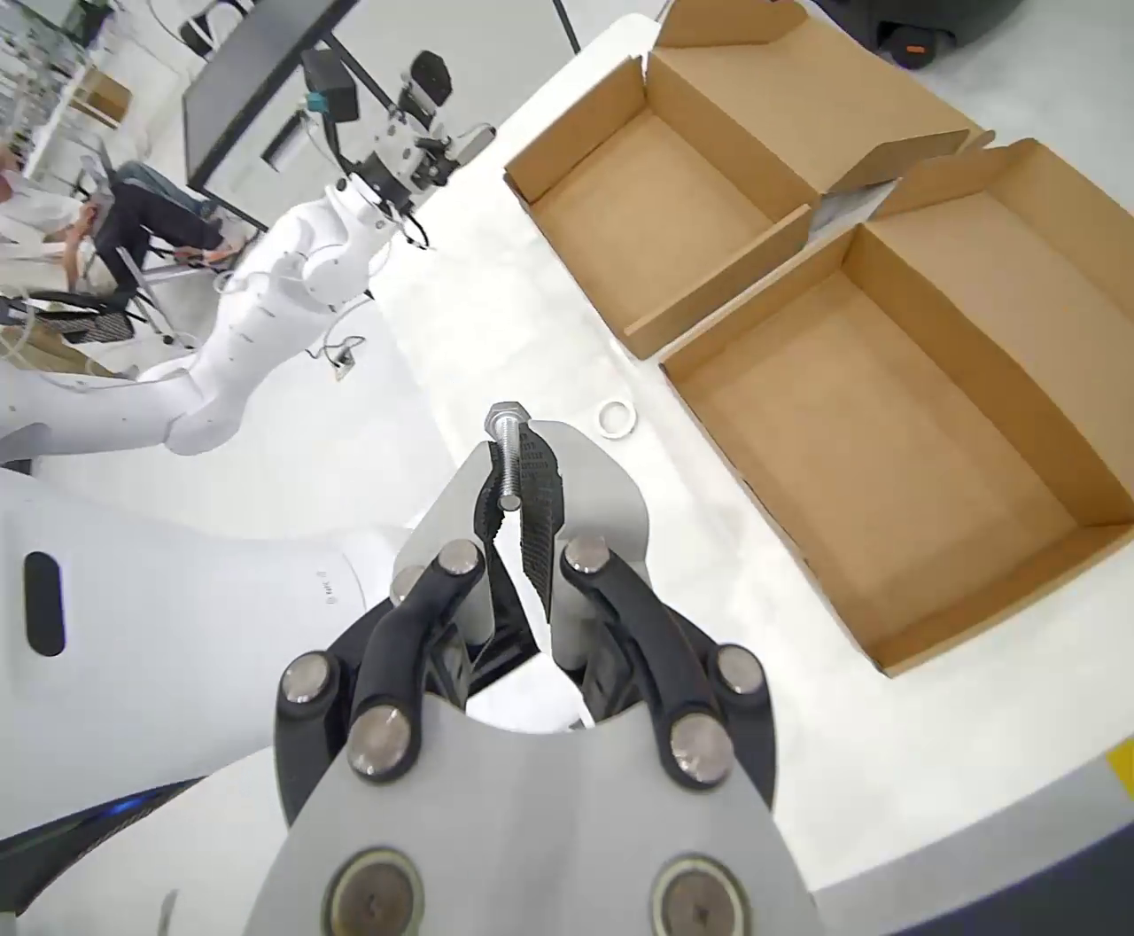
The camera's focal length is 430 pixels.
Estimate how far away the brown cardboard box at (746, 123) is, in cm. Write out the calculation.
Physical size ≈ 47.6 cm
Endpoints: (553, 246), (864, 49)
Apparent size = √((864 − 553)² + (246 − 49)²) = 368 px
Depth = focal length × physical size ÷ apparent size = 430 × 47.6 ÷ 368 = 55.6 cm
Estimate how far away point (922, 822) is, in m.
0.31
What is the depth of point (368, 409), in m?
1.54
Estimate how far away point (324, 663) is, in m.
0.07
